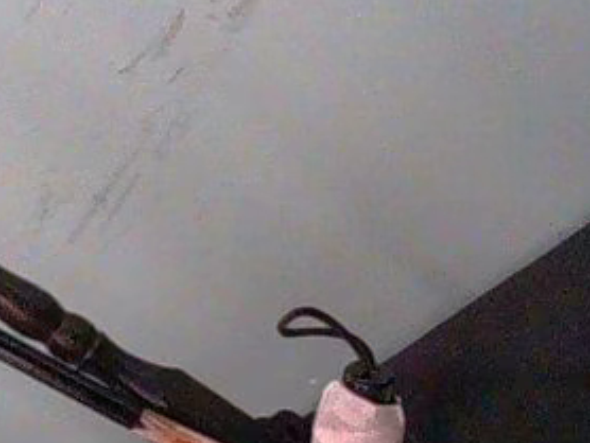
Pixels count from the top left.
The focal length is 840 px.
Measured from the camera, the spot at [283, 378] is 445 millimetres away.
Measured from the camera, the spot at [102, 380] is 208 millimetres away.
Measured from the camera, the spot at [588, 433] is 276 millimetres away.
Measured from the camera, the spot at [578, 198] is 354 millimetres away.
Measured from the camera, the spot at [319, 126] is 350 millimetres away.
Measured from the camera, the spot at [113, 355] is 213 millimetres away.
